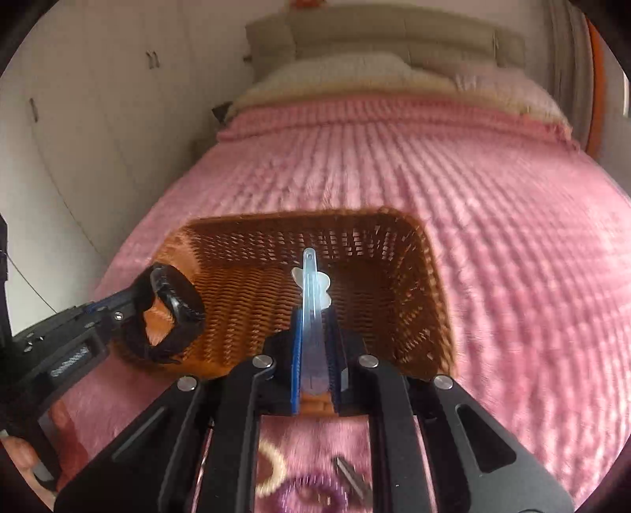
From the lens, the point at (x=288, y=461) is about 5.4 in away.
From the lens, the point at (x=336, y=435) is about 5.9 in away.
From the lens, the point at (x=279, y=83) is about 32.8 in away.
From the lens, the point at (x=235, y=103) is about 34.6 in away.
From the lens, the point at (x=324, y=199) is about 14.6 in away.
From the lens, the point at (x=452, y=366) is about 4.7 in away.
